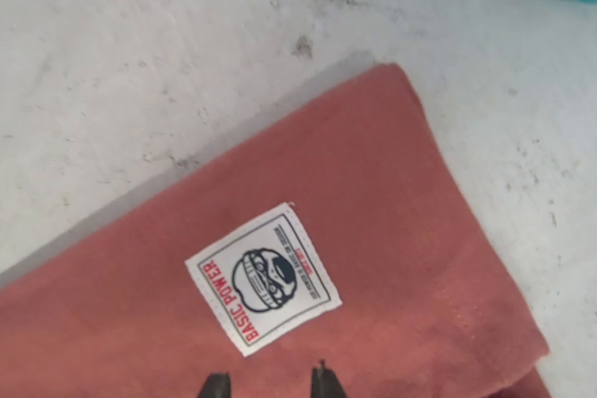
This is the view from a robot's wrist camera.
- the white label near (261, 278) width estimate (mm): 44
